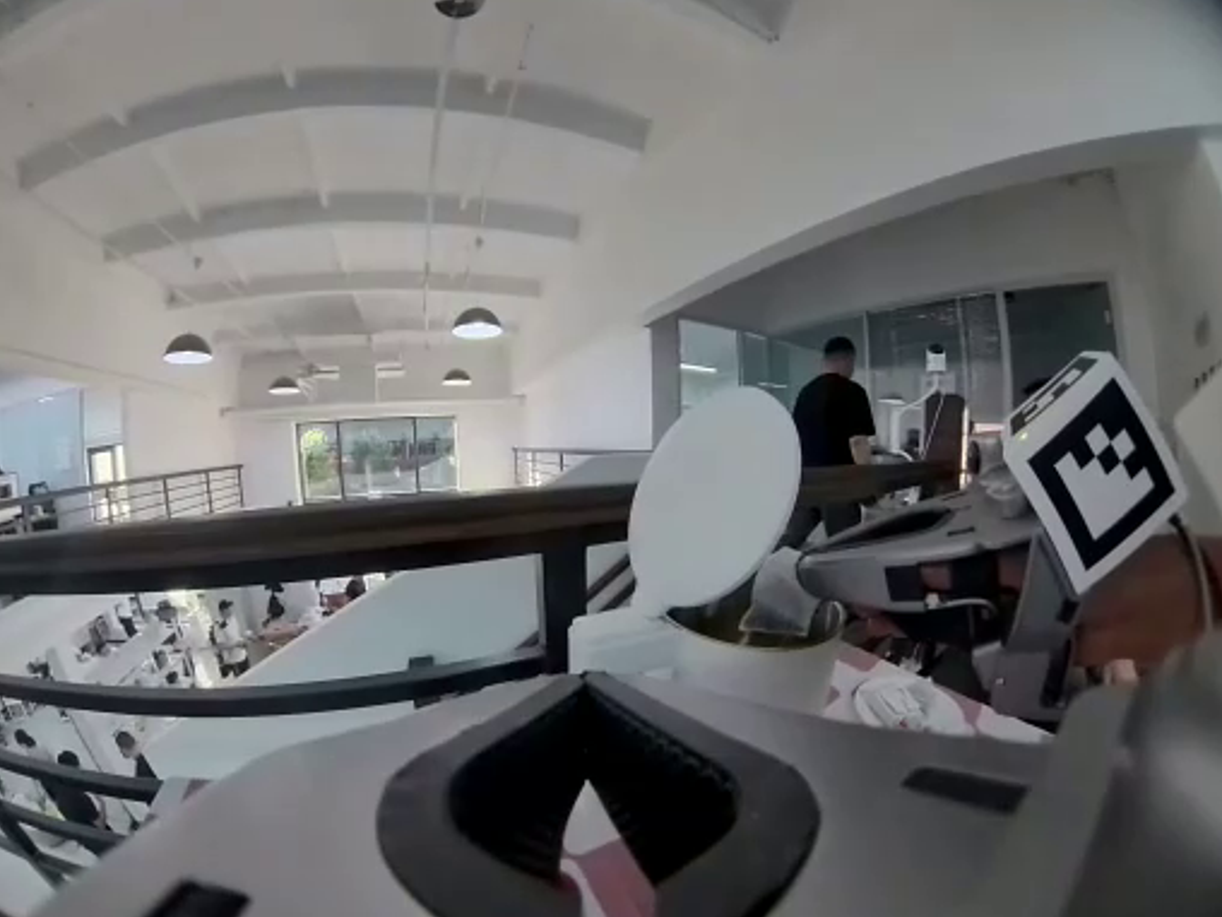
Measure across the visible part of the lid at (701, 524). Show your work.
Physical span ≈ 13.2 cm
Endpoints: (658, 612), (766, 396)
Span in pixels = √((766 - 658)² + (612 - 396)²) = 241 px
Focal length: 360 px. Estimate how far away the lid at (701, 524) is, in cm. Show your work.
Distance = focal length · physical span / span in pixels = 360 · 13.2 / 241 = 19.7 cm
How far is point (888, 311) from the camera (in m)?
2.453
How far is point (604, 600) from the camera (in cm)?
220.1
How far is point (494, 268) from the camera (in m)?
4.488
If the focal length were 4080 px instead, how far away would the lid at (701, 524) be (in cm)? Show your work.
Distance = focal length · physical span / span in pixels = 4080 · 13.2 / 241 = 223.5 cm
